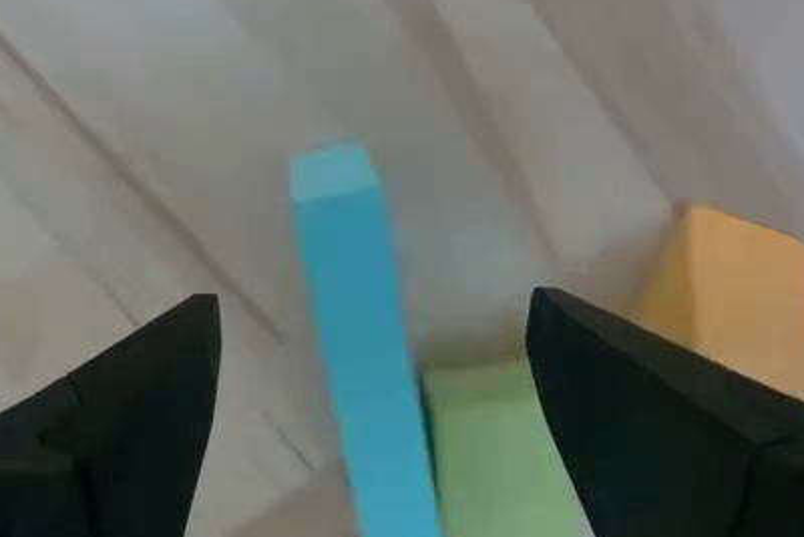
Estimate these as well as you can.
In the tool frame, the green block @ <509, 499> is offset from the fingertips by 34 millimeters to the right, 60 millimeters down and 21 millimeters forward.
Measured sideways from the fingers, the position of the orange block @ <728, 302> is 74 millimeters to the right.
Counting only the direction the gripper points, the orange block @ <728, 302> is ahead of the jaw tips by 22 millimeters.
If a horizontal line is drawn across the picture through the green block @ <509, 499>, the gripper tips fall above it.
